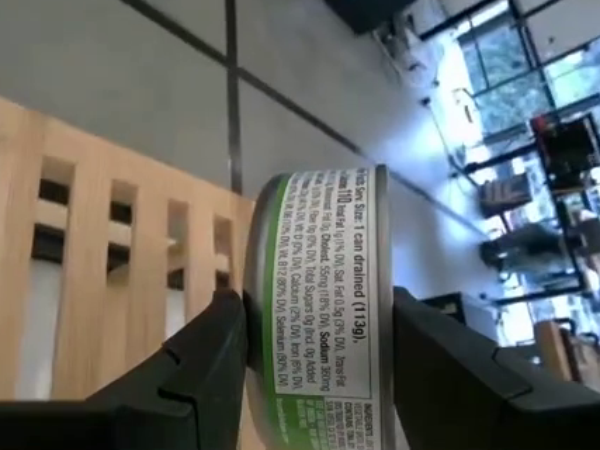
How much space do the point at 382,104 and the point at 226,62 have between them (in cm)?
171.5

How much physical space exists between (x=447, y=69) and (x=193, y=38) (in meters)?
3.189

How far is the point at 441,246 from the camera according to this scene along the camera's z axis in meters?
3.446

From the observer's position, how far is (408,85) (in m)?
4.119

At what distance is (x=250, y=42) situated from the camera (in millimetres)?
2278

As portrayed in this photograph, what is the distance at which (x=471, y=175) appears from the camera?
4.525 meters

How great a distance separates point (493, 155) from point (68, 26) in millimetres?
3952

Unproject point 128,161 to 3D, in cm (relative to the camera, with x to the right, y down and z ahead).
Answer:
(-7.2, -2.7, 18.8)

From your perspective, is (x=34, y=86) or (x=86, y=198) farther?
(x=34, y=86)

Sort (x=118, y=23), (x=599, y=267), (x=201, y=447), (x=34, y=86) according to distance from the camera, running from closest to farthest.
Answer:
1. (x=201, y=447)
2. (x=34, y=86)
3. (x=118, y=23)
4. (x=599, y=267)

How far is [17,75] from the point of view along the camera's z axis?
1228mm

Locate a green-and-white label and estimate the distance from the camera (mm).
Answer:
(322, 312), 97 mm

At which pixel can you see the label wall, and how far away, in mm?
(323, 279), 99 mm

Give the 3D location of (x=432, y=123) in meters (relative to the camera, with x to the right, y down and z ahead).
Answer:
(1.207, -0.938, 4.292)

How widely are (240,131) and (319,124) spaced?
716mm

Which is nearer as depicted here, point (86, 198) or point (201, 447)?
point (201, 447)

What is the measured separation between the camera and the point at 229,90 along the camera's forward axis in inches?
79.27

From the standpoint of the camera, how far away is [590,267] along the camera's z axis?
11.995ft

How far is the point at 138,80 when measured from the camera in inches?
62.71
